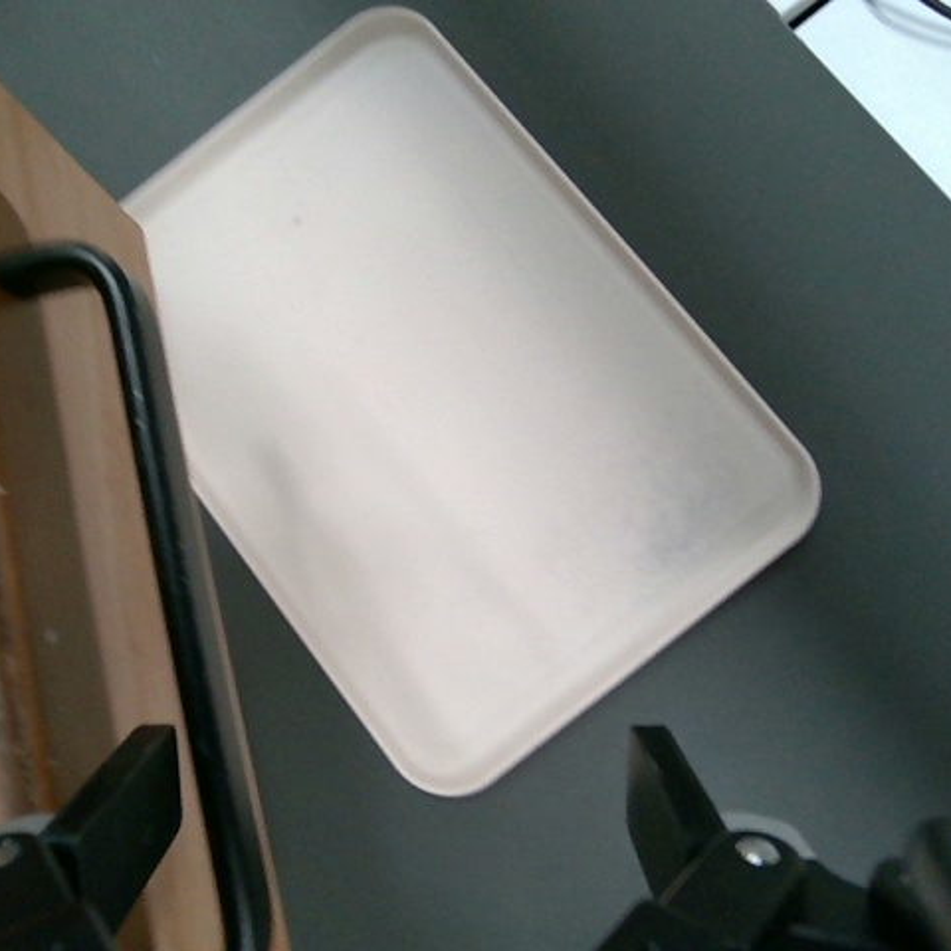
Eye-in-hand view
What's the planar correction from the current tool axis to the long black bar handle? Answer in inches. Round it. 3 inches left; 4 inches up.
would 2 inches of forward travel leave the gripper short of the long black bar handle
(Y/N) N.
